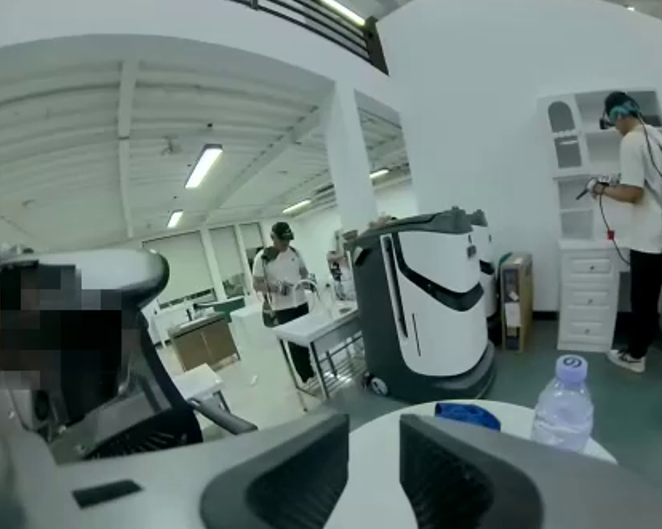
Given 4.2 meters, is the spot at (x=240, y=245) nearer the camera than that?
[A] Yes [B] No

B

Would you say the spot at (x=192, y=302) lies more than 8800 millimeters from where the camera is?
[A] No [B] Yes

A

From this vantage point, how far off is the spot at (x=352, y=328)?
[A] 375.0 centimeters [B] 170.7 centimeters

B

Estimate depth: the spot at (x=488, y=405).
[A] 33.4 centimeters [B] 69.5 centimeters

A

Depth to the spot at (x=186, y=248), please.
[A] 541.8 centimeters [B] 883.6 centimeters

A

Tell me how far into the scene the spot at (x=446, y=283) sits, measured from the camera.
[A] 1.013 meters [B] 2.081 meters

A

